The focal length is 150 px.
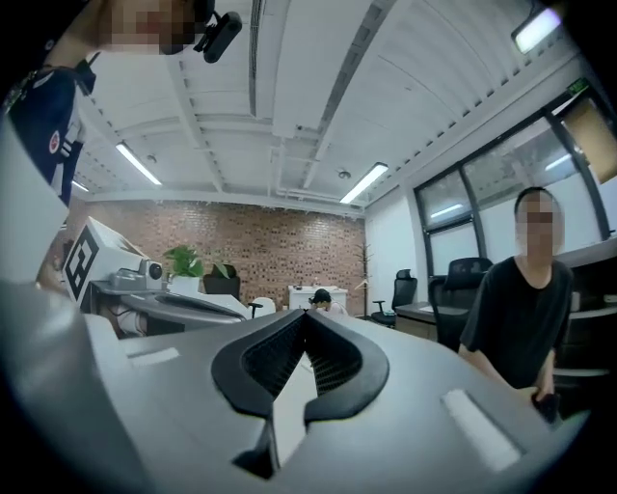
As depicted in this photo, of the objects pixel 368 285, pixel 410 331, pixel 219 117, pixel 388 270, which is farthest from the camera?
pixel 368 285

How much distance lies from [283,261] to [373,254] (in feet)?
6.338

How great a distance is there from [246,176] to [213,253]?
1655 millimetres

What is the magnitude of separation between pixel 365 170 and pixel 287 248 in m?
2.114

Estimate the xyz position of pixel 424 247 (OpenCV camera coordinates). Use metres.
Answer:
(1.994, 0.109, 2.104)

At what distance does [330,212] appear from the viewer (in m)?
3.258

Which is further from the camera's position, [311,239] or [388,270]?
[311,239]

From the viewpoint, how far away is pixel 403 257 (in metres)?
2.275

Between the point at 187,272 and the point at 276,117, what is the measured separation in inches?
62.14

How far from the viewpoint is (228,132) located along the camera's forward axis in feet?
5.341

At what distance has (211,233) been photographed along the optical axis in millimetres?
2622

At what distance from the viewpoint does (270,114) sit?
1.184 metres

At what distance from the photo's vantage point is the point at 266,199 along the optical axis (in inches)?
117.60

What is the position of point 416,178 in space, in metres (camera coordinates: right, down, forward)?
(1.926, -1.116, 2.108)

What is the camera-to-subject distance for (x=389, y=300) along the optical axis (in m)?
2.431

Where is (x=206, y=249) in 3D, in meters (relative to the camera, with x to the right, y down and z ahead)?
(-2.002, 0.165, 2.547)

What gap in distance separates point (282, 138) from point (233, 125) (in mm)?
797

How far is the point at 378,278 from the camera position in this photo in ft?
9.205

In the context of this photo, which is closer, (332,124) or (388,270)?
(332,124)

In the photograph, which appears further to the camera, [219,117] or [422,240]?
[422,240]

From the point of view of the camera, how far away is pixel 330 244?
10.366 ft

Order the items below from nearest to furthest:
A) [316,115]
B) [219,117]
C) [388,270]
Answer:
[316,115]
[219,117]
[388,270]

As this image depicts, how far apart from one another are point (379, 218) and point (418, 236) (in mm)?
992
